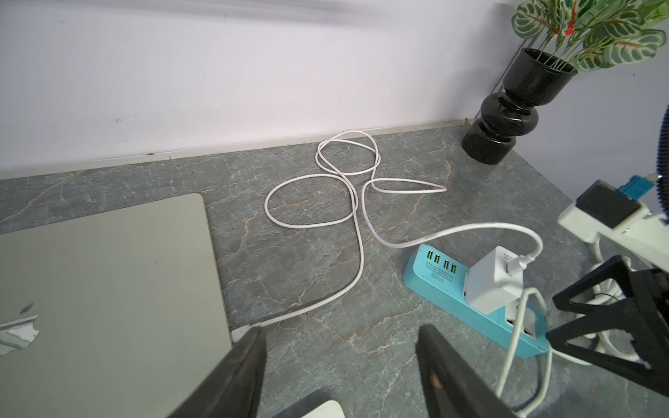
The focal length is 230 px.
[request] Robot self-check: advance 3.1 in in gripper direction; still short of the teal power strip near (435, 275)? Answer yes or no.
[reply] yes
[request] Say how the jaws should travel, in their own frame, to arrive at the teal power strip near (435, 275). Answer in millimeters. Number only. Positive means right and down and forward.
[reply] +118, +106, +152
